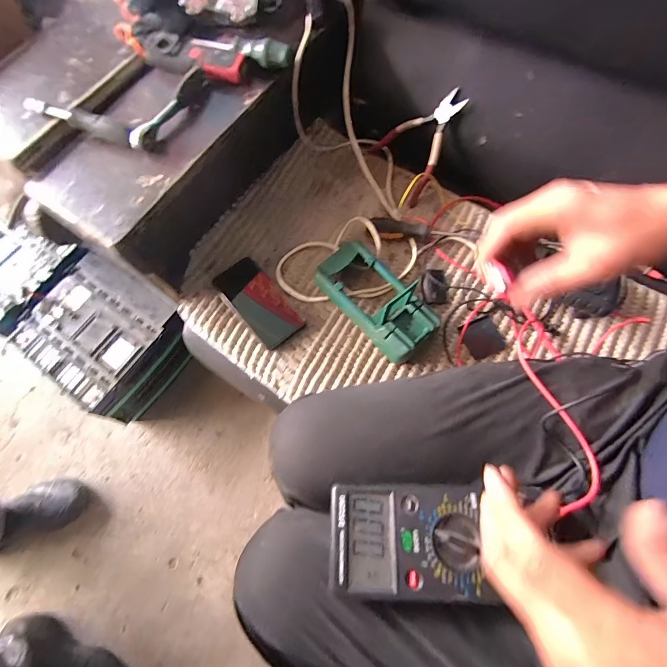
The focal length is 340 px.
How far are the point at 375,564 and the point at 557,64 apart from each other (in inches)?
26.81

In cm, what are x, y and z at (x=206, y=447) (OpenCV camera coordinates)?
(-32.0, 28.7, 86.3)

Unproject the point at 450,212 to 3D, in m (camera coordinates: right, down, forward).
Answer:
(0.214, -0.221, 0.629)

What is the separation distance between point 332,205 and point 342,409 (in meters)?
0.425

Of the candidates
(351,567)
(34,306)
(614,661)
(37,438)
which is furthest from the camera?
(37,438)

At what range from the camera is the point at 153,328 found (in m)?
0.770

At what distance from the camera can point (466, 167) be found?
2.004 feet

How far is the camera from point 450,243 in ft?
1.981

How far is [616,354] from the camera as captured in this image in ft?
1.769

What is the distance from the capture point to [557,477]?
317 mm

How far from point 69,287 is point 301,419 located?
2.539 feet

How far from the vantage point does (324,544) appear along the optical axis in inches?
12.89

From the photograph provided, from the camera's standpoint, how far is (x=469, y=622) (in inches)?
11.10

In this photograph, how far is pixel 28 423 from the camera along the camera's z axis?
2.957 feet

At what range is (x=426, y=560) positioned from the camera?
0.285 metres

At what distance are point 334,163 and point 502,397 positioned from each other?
1.708 ft

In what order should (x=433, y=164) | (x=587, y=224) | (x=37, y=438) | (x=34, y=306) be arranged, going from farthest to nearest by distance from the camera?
(x=37, y=438) > (x=34, y=306) > (x=433, y=164) > (x=587, y=224)

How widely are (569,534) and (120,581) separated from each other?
0.885m

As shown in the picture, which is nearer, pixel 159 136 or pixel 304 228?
pixel 159 136

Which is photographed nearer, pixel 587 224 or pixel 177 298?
pixel 587 224

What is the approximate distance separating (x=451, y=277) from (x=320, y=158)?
33.6cm

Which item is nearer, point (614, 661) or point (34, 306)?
point (614, 661)

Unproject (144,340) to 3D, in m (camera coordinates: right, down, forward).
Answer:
(-0.423, 0.016, 0.768)
